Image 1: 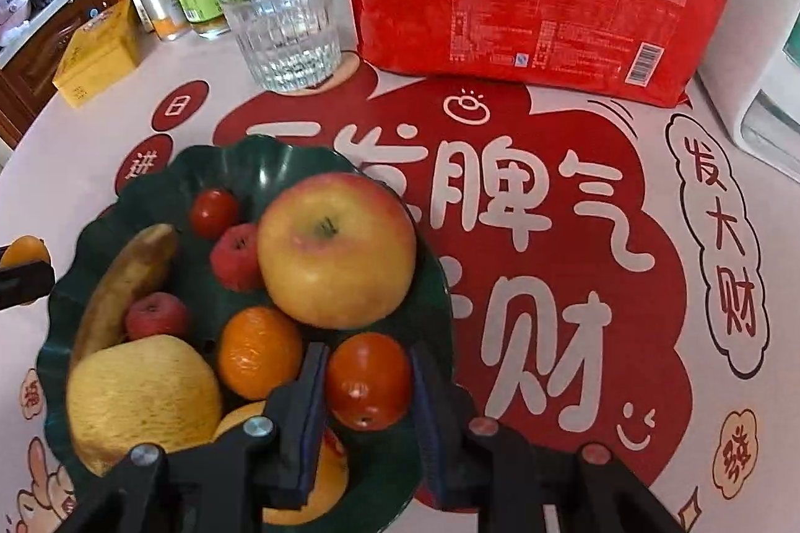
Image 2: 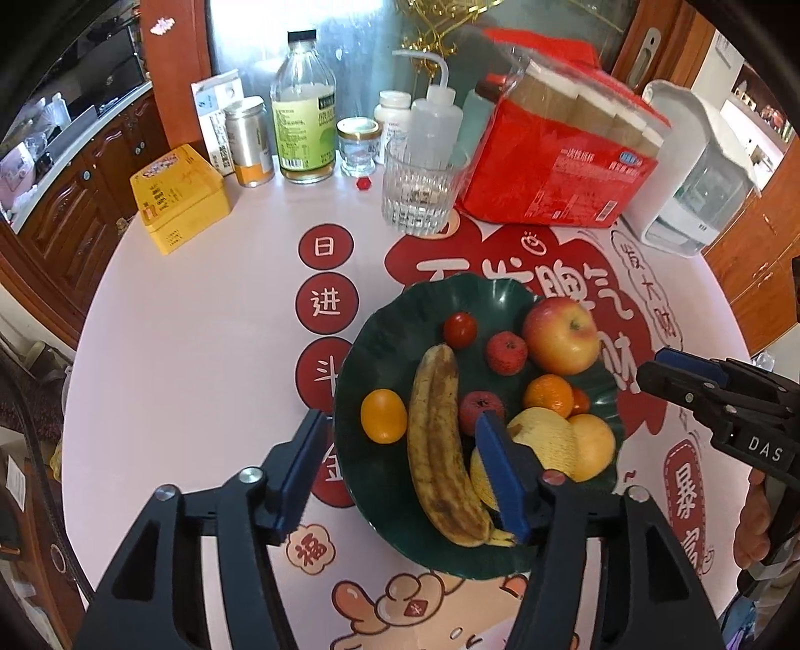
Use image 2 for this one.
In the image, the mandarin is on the right.
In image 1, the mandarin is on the left.
